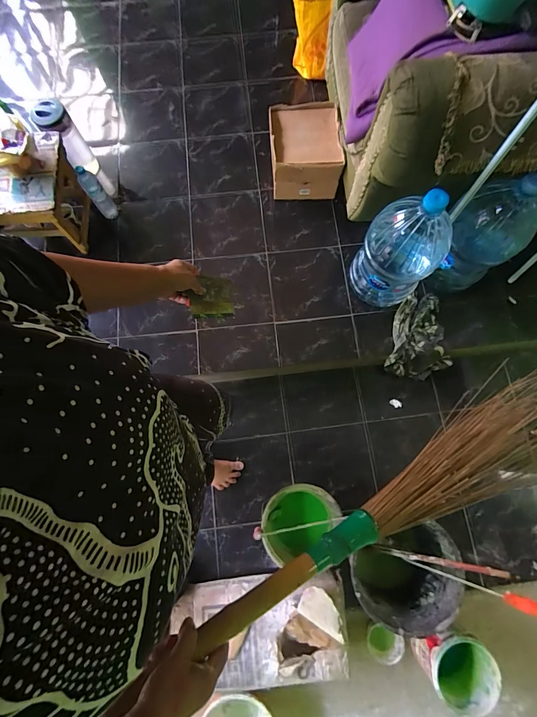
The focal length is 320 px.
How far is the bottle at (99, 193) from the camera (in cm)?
124.3
